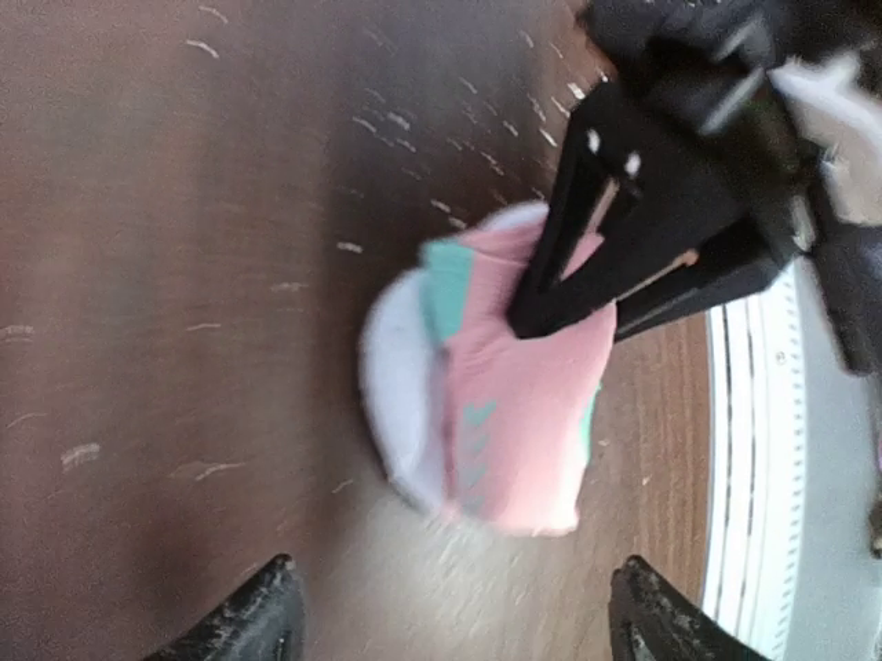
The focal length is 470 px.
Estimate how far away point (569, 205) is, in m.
0.142
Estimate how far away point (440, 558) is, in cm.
16.3
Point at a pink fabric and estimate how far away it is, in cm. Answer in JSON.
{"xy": [518, 393], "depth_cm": 13.8}
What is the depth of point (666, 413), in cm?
21.8
